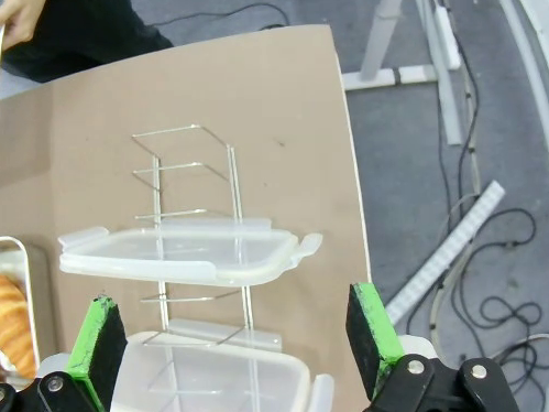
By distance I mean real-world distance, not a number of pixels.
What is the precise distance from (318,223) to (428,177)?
3.642 ft

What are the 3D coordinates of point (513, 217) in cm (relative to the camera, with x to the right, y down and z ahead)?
(91.1, 4.1, 133.6)

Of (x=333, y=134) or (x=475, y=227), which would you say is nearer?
(x=333, y=134)

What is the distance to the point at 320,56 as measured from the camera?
0.45 m

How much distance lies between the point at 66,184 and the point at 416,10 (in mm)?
1619

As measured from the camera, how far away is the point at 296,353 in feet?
1.32

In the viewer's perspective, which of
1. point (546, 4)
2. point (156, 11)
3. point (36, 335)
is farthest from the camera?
point (156, 11)

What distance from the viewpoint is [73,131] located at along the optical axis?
1.526 feet

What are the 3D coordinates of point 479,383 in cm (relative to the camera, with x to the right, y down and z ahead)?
(5.0, 4.2, 8.1)

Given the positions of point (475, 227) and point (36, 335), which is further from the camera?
point (475, 227)

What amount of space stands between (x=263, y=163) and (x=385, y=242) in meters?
1.02

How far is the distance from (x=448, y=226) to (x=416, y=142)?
33.0 centimetres

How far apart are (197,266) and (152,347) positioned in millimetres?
186

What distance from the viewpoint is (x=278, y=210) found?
42.9 cm

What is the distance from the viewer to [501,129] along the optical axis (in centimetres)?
140.2

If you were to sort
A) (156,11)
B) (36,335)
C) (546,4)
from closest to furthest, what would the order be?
(36,335) < (546,4) < (156,11)

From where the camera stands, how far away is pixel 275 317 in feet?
1.35

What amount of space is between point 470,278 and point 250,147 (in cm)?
118.2

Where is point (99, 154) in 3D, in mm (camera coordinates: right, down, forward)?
(-214, -64, 456)

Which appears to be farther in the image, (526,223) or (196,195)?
(526,223)

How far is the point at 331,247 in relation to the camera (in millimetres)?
419

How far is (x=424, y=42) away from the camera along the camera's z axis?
4.928 ft

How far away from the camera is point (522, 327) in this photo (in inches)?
49.46
